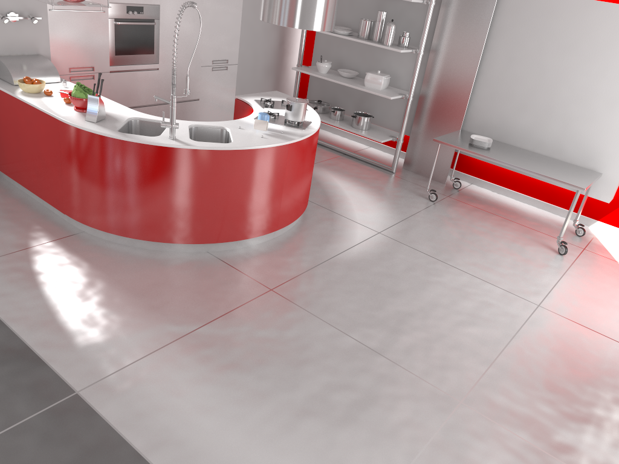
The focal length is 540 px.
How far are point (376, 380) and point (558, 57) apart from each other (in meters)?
4.02

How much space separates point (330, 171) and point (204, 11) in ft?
7.50

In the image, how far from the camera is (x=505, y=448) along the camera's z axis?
2.86 m

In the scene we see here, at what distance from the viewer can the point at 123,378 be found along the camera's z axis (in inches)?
115

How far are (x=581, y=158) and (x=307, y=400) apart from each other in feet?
13.6

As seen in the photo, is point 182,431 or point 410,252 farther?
point 410,252

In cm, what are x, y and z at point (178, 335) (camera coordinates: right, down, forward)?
(-80, 64, 329)

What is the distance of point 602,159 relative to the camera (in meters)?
5.38

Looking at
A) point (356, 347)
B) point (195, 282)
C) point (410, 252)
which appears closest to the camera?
point (356, 347)

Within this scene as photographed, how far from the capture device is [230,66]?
664 centimetres

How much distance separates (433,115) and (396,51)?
0.92m

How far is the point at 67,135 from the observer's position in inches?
153

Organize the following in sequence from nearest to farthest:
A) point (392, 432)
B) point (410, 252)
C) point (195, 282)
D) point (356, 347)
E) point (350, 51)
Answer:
1. point (392, 432)
2. point (356, 347)
3. point (195, 282)
4. point (410, 252)
5. point (350, 51)

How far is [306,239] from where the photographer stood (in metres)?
4.66

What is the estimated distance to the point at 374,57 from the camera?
261 inches

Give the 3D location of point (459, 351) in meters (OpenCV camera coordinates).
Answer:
(1.00, 0.79, 3.56)

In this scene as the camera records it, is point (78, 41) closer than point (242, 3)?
Yes

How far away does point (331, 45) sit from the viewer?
274 inches

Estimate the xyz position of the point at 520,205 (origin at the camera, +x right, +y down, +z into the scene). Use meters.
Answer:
(2.42, -0.30, 6.17)

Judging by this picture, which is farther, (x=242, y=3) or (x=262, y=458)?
(x=242, y=3)

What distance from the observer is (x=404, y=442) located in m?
2.79

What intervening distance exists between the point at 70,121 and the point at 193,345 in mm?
1902

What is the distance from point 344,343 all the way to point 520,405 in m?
1.11
